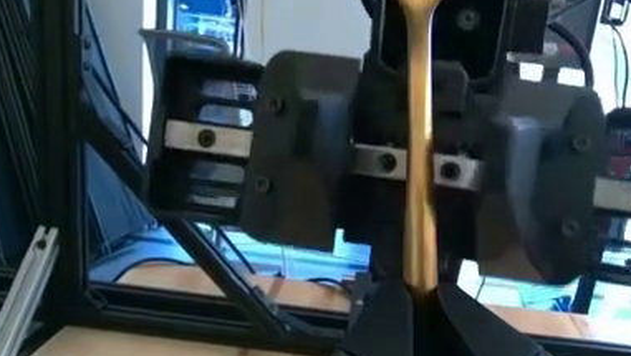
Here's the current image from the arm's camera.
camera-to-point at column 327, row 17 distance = 2.95 metres.
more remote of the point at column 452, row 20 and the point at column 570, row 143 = The point at column 452, row 20.
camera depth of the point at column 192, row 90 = 0.20 metres.
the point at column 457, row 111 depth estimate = 0.18 metres.
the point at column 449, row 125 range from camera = 0.18 metres.
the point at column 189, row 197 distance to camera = 0.20 metres.
